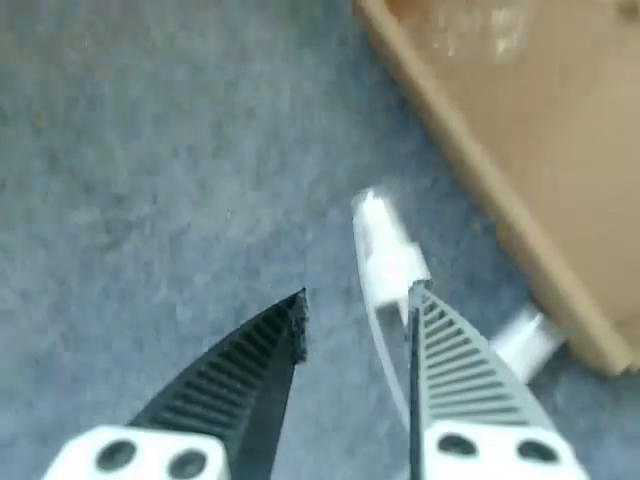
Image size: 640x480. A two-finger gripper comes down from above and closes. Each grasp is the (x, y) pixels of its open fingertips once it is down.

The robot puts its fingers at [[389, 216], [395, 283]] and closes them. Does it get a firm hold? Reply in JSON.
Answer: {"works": false, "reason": "too_narrow"}

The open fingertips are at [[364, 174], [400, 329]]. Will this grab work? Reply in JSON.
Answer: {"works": true}

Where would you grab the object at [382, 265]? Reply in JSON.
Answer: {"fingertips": [[343, 267], [441, 241]]}

